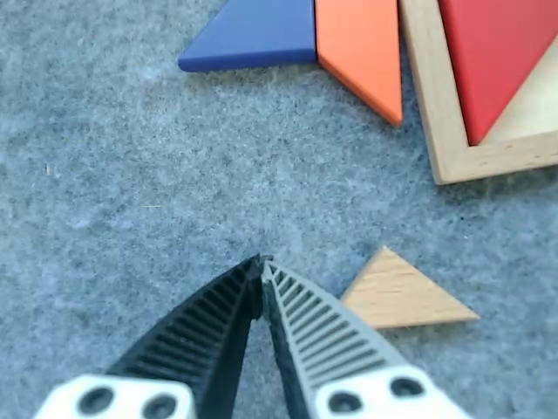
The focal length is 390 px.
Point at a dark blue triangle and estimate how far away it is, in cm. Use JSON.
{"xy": [252, 35], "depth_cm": 12.6}
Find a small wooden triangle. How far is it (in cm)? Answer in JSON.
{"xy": [402, 295], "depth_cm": 11.5}
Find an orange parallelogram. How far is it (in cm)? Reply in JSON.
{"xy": [362, 48], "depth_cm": 12.0}
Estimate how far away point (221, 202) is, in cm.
13.1
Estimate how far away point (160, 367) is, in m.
0.084
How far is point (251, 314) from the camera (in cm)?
11.6
